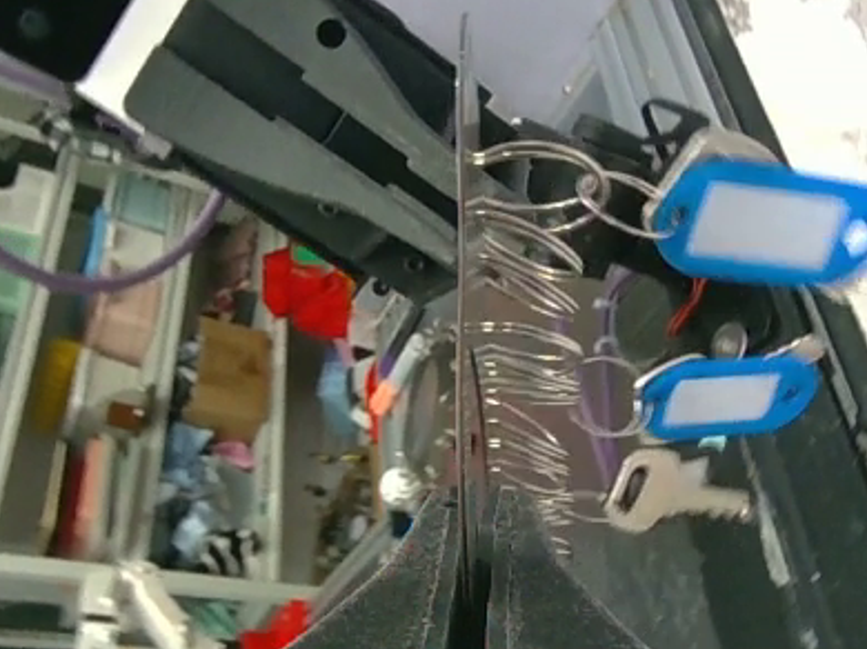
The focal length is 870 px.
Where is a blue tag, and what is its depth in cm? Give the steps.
Pixel: (783, 245)
Endpoints: (761, 283), (776, 166)
Span in pixels = sqrt((776 - 761)^2 + (283 - 166)^2) = 118 px
Actual span: about 3.3 cm
Distance from the camera = focal length * actual span / span in pixels = 870 * 3.3 / 118 = 24.3 cm
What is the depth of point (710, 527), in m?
0.518
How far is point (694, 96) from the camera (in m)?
0.626
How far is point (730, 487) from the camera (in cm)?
50.5
